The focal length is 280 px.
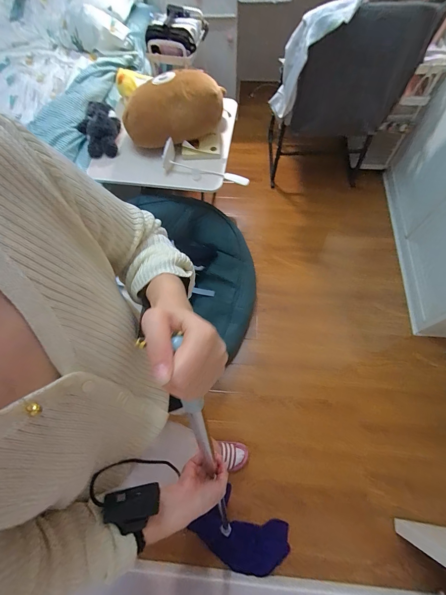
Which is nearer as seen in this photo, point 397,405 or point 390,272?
point 397,405

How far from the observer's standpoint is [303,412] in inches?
49.31

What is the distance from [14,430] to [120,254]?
222mm

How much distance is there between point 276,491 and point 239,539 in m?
0.23

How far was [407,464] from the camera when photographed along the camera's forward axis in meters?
1.20

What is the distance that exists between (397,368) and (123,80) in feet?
6.15

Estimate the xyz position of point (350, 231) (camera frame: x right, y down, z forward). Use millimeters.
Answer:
(789, -411, 1741)

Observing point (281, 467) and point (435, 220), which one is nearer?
point (281, 467)

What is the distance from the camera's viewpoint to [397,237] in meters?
1.63

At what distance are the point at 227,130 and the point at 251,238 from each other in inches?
23.18

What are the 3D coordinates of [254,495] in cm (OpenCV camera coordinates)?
(13.0, 81.8, 115.8)

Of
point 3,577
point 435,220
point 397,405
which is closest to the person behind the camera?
point 3,577

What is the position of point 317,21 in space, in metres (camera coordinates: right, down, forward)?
(0.345, -1.003, 1.020)

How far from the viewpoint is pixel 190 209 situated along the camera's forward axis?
4.450 ft

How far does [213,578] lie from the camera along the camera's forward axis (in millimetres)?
1018

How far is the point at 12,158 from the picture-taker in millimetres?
222

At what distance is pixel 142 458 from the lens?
0.46 metres

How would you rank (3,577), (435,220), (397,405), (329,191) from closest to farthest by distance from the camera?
(3,577), (397,405), (435,220), (329,191)

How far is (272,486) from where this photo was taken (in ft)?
3.84

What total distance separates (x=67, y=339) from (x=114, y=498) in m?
0.26

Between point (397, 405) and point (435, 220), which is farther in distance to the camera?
point (435, 220)

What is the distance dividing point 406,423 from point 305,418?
0.46 metres

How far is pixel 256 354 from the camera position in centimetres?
139.7
